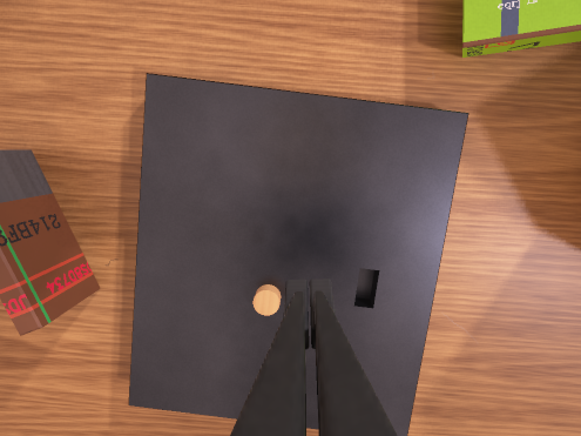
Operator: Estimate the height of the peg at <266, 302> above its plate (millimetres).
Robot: 6 mm.
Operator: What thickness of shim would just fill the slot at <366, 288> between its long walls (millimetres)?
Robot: 9 mm.
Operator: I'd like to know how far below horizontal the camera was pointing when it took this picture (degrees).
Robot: 78 deg.
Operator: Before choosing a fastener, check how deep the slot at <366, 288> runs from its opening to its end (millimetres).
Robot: 10 mm.
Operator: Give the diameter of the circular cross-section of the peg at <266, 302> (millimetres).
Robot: 12 mm.
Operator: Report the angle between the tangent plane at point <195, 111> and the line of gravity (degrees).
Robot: 90 deg.
